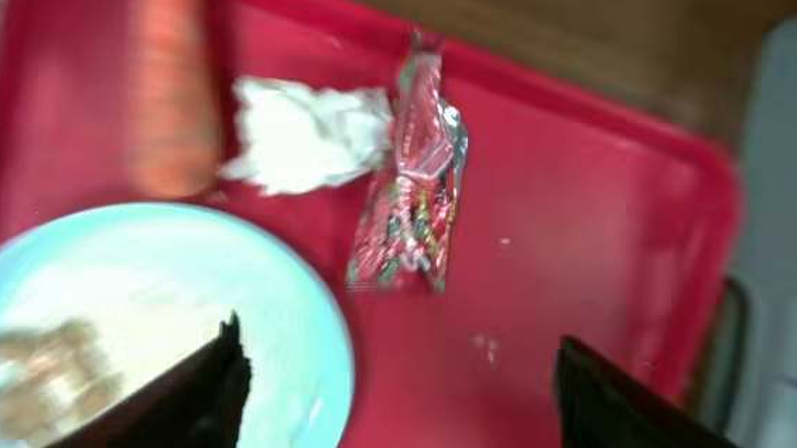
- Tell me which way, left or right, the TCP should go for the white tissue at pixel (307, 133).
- Relative to my fingers, the white tissue at pixel (307, 133) is on my left.
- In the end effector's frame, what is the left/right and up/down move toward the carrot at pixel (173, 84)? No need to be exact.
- Aligning the claw with the carrot at pixel (173, 84) in the gripper's frame takes 9 centimetres left and 3 centimetres up.
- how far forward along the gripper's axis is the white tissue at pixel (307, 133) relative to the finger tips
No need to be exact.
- Counting only the direction the gripper points, the white tissue at pixel (307, 133) is ahead of the jaw tips by 12 centimetres.
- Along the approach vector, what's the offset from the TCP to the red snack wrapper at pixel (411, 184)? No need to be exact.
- Looking down the gripper's axis, the fingertips are behind the red snack wrapper at pixel (411, 184) by 15 centimetres.
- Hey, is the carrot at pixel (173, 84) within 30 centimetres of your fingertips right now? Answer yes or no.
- yes
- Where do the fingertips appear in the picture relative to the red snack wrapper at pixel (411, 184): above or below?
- In the picture, the fingertips are below the red snack wrapper at pixel (411, 184).
